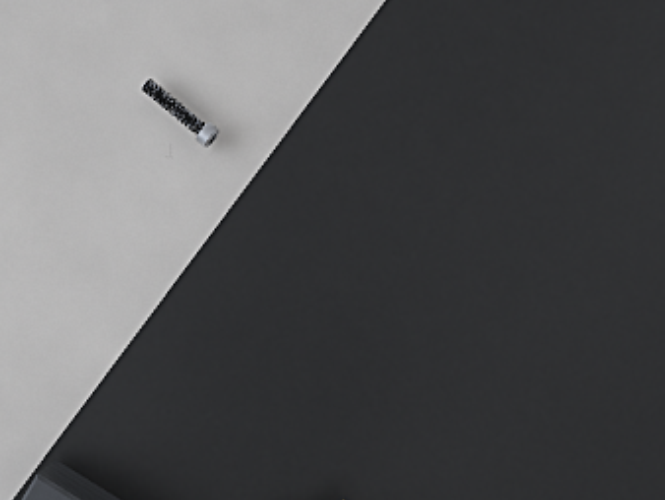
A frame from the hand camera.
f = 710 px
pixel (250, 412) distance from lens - 27.7 cm
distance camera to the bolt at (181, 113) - 27.7 cm
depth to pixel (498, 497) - 28.3 cm
